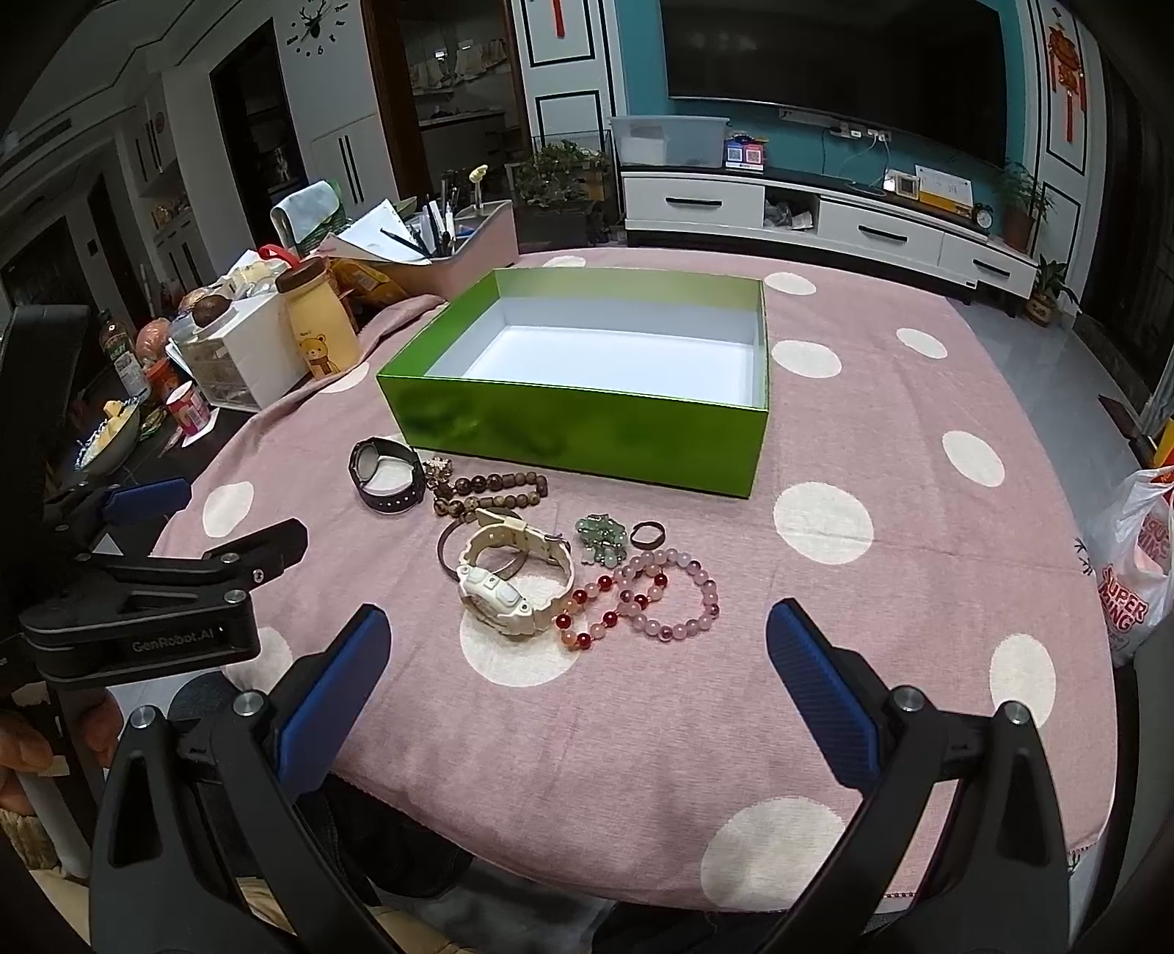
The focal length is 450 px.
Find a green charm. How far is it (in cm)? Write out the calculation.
Location: (605, 538)
Opposite edges: (598, 515), (608, 568)
Size in pixels = sqrt((608 - 598)^2 + (568 - 515)^2) = 54 px
Real size ≈ 3.4 cm
Depth = focal length * real size / size in pixels = 450 * 3.4 / 54 = 28.3 cm
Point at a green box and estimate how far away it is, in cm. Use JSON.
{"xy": [613, 372], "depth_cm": 40.1}
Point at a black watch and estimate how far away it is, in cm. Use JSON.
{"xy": [365, 459], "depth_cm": 33.7}
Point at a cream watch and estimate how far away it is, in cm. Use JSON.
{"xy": [486, 594], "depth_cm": 21.6}
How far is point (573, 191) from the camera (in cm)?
180.8
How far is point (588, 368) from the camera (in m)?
0.409
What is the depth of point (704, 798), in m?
0.167
